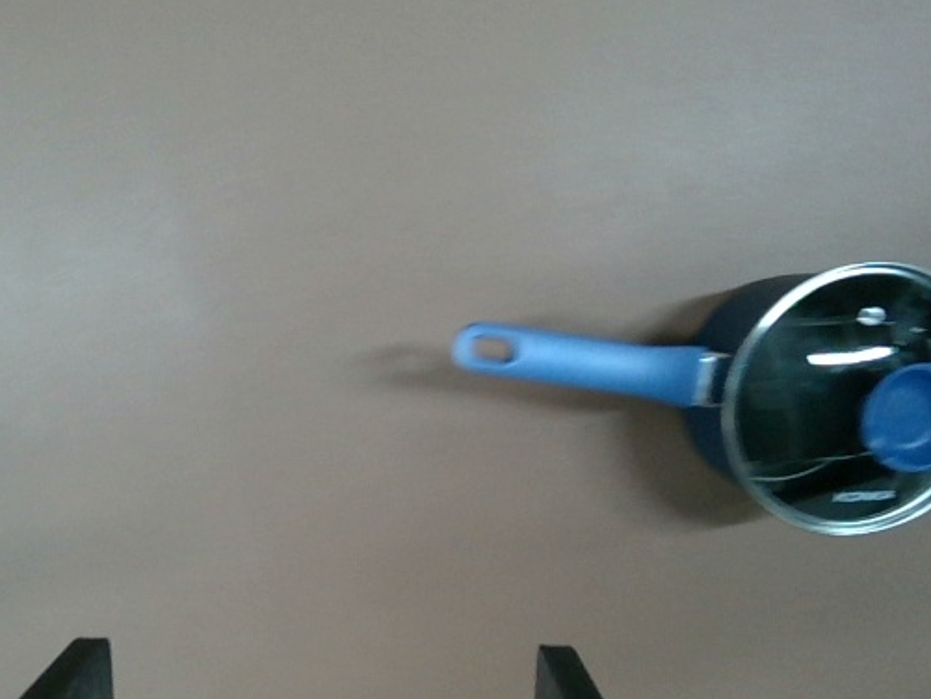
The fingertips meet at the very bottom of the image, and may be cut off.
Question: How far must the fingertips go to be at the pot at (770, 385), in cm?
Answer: 41.9 cm.

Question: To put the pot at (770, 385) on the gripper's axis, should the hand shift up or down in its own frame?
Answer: Up.

